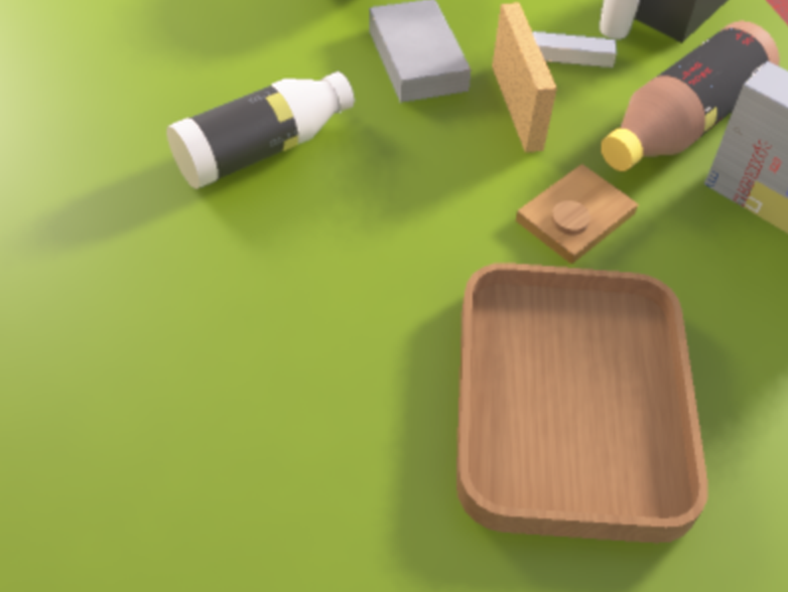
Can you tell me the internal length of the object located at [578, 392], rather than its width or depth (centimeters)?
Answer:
17.7
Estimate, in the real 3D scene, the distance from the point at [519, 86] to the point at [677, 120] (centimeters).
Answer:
12.9
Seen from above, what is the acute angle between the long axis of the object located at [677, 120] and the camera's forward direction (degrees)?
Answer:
44
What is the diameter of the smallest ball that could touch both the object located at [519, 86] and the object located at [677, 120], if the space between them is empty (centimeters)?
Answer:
4.4
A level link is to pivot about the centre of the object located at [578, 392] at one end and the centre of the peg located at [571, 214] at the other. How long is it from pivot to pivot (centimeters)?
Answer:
14.8
